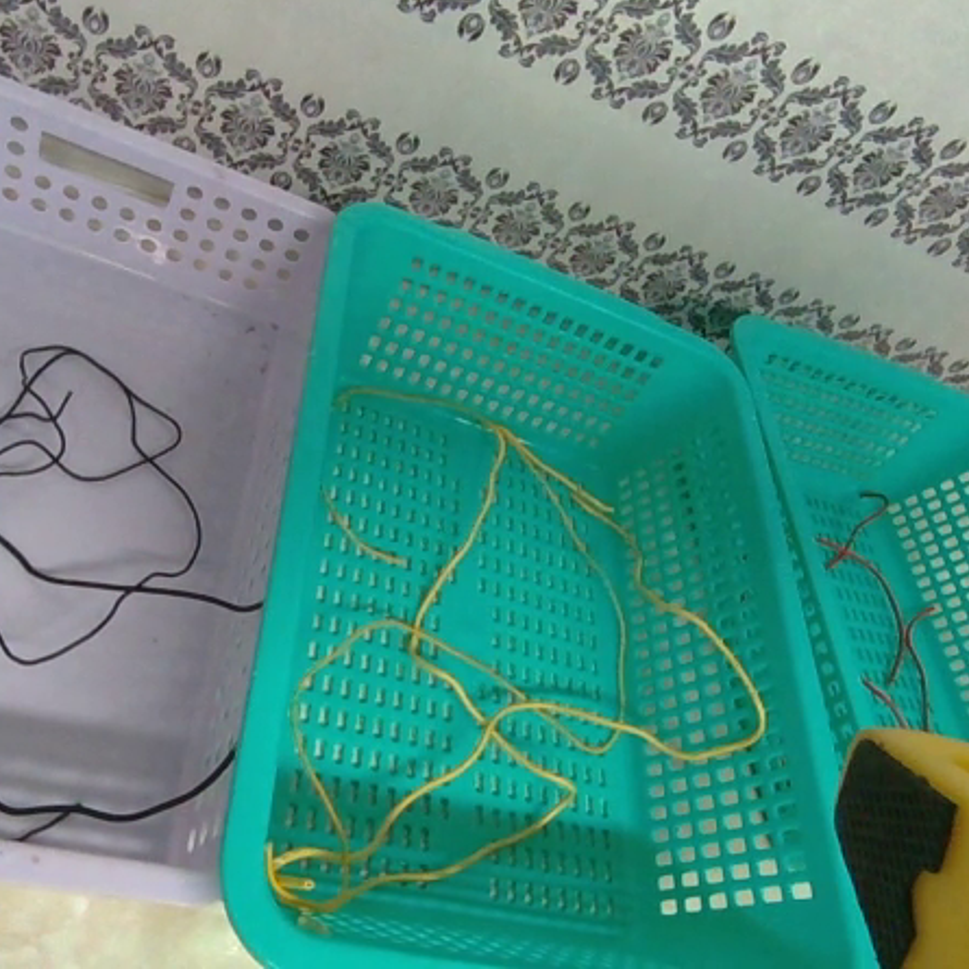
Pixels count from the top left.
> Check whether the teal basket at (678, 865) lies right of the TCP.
Yes.
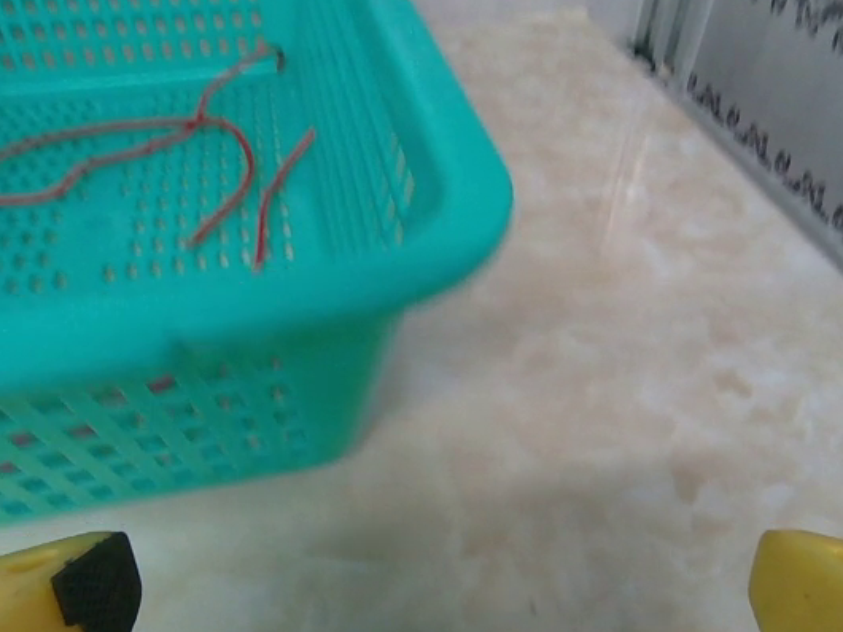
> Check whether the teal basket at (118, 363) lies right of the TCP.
No.
